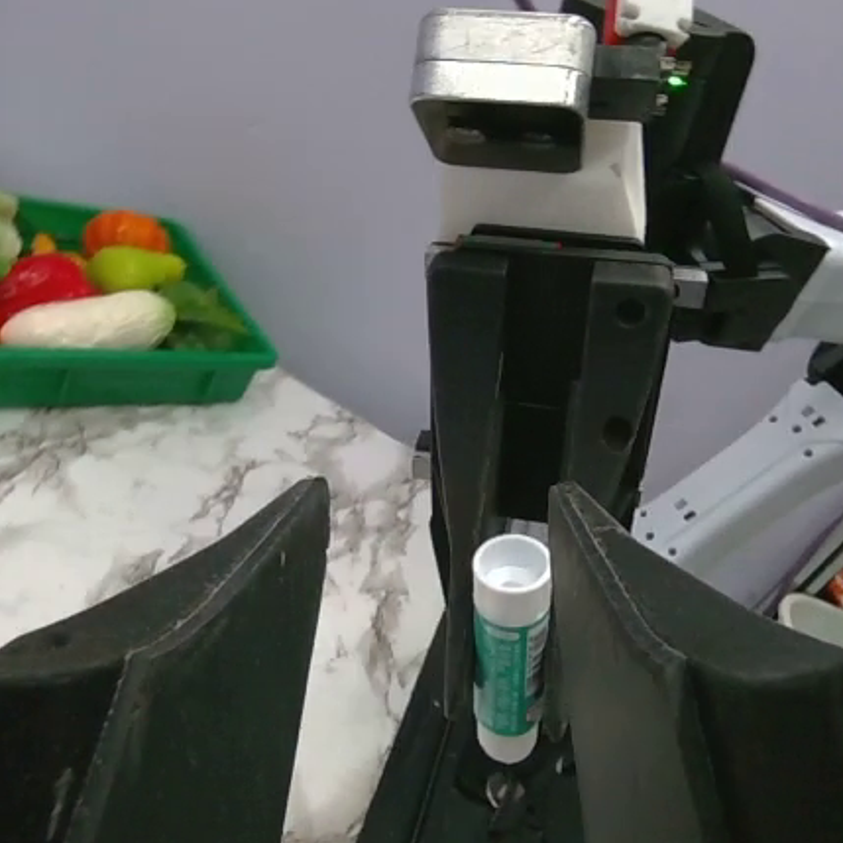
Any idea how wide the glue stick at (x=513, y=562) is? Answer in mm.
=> 16 mm
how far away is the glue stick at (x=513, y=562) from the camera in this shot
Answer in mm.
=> 189 mm
